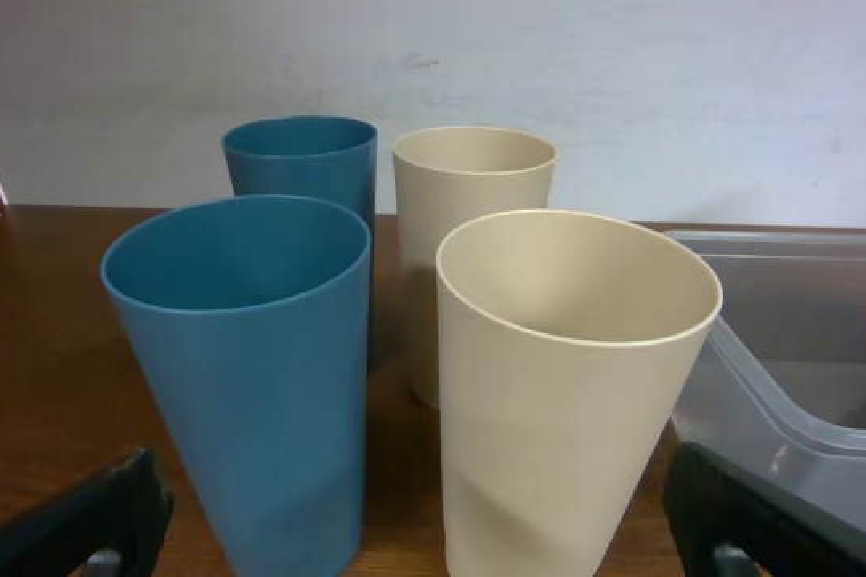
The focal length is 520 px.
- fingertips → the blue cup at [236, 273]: 16.2 cm.
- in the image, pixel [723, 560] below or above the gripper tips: Below.
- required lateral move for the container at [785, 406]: Right.
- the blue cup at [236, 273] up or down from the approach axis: Down.
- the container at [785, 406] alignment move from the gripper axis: Right: 15.4 cm and down: 6.8 cm.
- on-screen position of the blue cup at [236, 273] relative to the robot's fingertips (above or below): Above.
